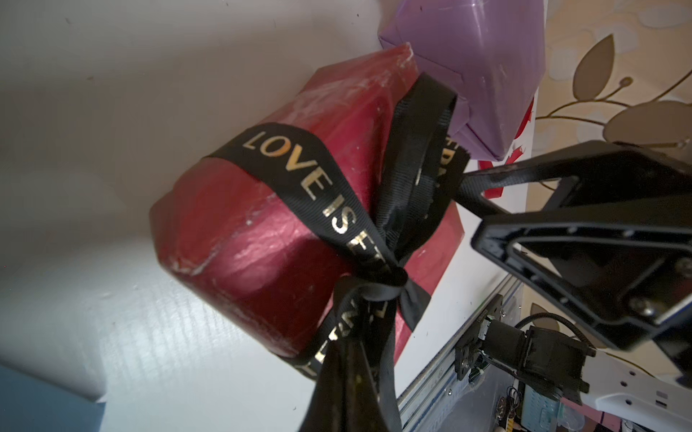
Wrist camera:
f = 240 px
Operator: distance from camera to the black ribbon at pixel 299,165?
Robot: 8.3 centimeters.
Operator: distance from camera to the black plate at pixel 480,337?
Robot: 44.3 centimeters.
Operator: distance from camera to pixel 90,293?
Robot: 10.8 centimeters.
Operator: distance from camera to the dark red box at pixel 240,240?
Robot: 7.4 centimeters.
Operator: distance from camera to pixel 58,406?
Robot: 10.3 centimeters.
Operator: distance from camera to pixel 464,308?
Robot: 40.7 centimeters.
